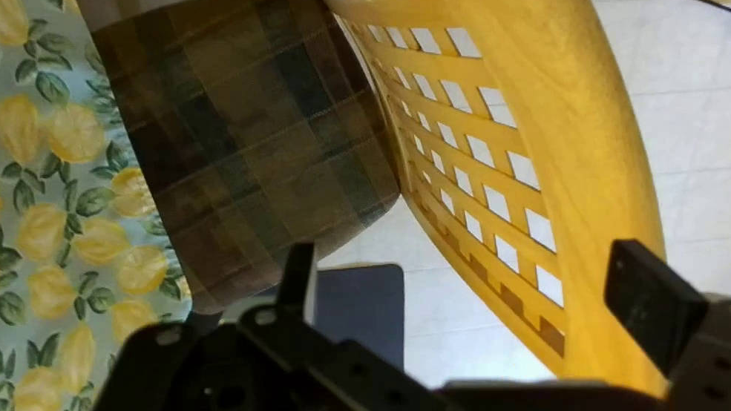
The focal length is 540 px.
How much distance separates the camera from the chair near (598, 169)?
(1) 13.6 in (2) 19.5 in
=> 1
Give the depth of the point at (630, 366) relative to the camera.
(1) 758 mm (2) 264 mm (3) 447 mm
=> 3
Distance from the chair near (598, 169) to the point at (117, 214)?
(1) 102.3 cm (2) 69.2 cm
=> 2
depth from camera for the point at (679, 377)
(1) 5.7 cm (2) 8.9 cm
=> 2
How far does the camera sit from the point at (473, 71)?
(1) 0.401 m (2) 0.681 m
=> 1
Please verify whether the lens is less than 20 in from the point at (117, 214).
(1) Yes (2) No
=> 2
